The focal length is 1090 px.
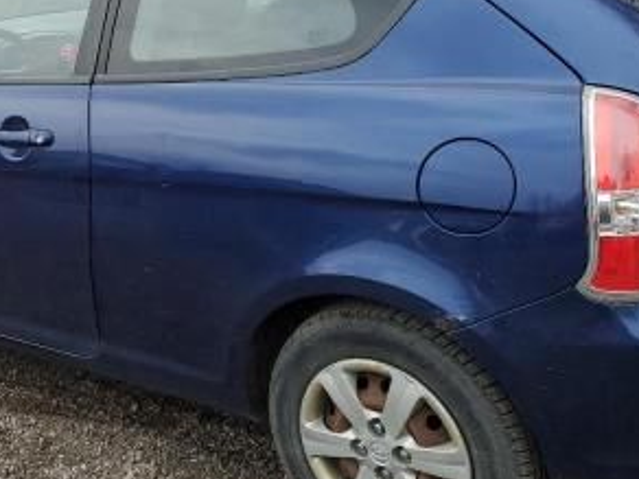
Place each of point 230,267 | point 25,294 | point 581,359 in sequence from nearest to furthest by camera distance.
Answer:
point 581,359 → point 230,267 → point 25,294

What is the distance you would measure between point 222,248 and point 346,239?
37 cm

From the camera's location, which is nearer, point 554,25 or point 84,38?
point 554,25

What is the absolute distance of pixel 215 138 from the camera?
2575 mm

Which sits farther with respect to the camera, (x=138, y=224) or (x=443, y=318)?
(x=138, y=224)

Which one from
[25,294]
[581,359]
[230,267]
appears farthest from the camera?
[25,294]

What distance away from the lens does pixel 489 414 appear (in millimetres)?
2361

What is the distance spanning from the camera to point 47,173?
289cm

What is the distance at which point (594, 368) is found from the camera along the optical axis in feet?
7.27

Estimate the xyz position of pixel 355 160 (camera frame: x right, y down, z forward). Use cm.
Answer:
(8, -17, 237)

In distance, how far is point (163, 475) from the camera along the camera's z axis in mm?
3152

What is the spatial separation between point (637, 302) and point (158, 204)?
116 centimetres

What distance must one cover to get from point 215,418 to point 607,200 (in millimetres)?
1720

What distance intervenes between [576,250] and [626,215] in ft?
0.38

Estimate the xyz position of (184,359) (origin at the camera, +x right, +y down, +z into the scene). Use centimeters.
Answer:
(-35, 32, 285)

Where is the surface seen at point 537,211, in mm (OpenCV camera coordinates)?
(423, -56, 2173)

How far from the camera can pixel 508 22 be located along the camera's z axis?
7.54 feet

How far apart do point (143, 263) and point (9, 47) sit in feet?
2.79

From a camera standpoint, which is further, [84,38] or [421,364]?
[84,38]

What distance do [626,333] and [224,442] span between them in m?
1.52

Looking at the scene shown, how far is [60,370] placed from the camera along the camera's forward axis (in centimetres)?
381

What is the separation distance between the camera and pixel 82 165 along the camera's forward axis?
9.19ft

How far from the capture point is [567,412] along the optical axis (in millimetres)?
2282
